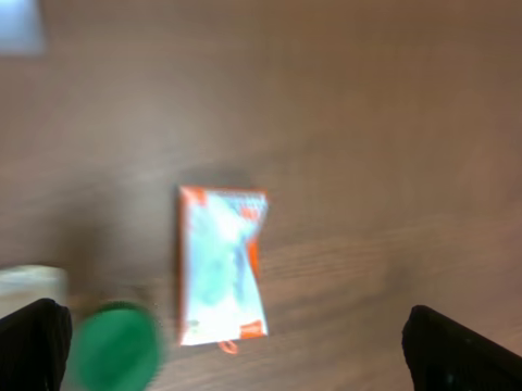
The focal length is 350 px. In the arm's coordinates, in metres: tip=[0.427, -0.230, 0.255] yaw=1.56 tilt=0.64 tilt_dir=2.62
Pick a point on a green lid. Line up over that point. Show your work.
Green lid: at (115, 349)
Spot straight below the gripper: (141, 254)
Offset right in the image ≈ -0.022 m
Offset up in the image ≈ -0.060 m
Image right, in the arm's axes = (cos(yaw), sin(yaw)) = (cos(1.56), sin(1.56)) = (0.011, 1.000)
Image up, in the arm's axes = (-sin(yaw), cos(yaw)) = (-1.000, 0.011)
Move = offset right · image right + offset up · image up = -0.022 · (0.011, 1.000) + (-0.060) · (-1.000, 0.011) = (0.060, -0.023) m
New position = tip + move = (0.427, -0.230) + (0.060, -0.023) = (0.487, -0.253) m
Distance to move = √(0.060² + (-0.023)²) = 0.064 m
Lined up to begin with (within 0.02 m)? 0.064 ≥ 0.02, so no
